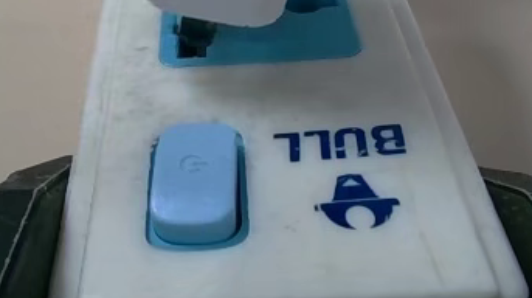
Approaching the blue switch to sweep it over to the strip: come at it from the right or left, in camera terms?
=> left
From the camera's view, the space between the blue switch and the strip lies on which side of the blue switch, right or left?
=> right
